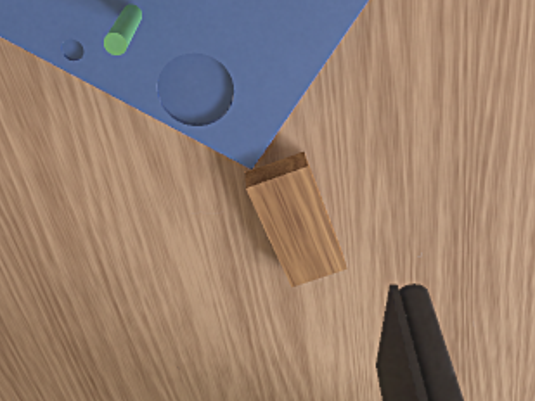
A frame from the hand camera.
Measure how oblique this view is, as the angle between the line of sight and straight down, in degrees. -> ~31 deg
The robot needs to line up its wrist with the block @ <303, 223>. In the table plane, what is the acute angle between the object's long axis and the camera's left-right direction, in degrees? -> ~69 deg
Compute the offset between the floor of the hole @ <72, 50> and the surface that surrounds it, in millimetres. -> ~3 mm
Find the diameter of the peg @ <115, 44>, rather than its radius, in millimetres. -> ~10 mm
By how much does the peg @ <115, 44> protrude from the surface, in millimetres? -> ~54 mm
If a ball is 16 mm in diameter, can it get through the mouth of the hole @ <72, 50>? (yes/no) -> No
